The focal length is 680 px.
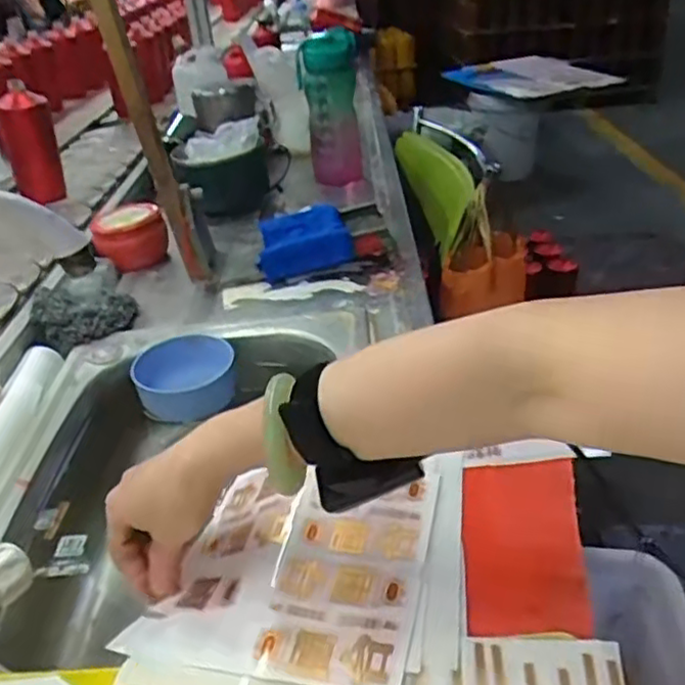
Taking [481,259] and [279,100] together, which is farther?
[279,100]

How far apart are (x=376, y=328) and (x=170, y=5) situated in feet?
6.167

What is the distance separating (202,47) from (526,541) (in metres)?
1.372

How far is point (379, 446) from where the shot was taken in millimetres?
394

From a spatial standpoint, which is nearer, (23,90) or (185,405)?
(185,405)

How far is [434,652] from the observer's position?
0.412 metres

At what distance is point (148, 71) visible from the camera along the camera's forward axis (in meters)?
1.939

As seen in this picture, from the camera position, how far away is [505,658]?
40.6cm

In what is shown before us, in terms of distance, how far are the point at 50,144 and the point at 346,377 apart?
1.016 m

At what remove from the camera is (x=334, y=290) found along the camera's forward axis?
878 millimetres

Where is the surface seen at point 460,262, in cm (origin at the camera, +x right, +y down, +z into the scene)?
(19.0, -12.9, 110.1)

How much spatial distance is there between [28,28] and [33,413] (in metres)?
1.519

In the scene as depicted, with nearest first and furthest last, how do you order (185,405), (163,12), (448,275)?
(185,405)
(448,275)
(163,12)

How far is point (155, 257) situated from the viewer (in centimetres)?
97.1

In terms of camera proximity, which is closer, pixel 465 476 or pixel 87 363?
pixel 465 476

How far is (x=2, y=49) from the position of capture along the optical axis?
1.759m

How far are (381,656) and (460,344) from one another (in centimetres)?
20.4

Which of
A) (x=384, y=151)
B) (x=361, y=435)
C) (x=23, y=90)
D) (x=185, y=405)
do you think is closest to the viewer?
(x=361, y=435)

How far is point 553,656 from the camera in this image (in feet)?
1.311

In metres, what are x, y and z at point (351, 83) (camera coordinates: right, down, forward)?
(0.015, -0.438, 1.156)

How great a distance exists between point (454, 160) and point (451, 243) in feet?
0.714

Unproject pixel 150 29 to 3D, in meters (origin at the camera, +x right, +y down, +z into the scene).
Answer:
(-0.539, -0.882, 1.925)

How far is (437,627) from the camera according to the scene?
16.72 inches
